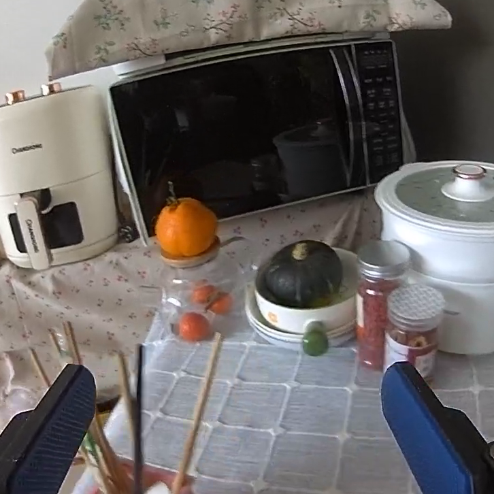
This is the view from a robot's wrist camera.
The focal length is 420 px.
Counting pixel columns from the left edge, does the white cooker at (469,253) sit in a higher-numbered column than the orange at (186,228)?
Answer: yes
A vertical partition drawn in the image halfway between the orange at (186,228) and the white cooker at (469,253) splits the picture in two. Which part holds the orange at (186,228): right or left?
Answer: left
